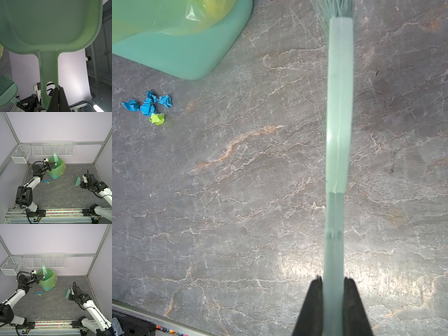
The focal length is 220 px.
What depth would a depth sensor at the camera report for the green brush at (338, 113)? Round it. Roughly 8 cm.
What distance separates the green lined bin at (148, 16) from the camera? Round it. Roughly 28 cm.
Camera-to-pixel (122, 329) range? Round it. Roughly 48 cm.
What distance separates pixel (412, 235) from the camera? Round it. Roughly 23 cm.
Depth to pixel (360, 77), please. Round it. Roughly 26 cm.
How far into the scene is pixel (390, 268), counting from the camera? Round it. Roughly 24 cm.
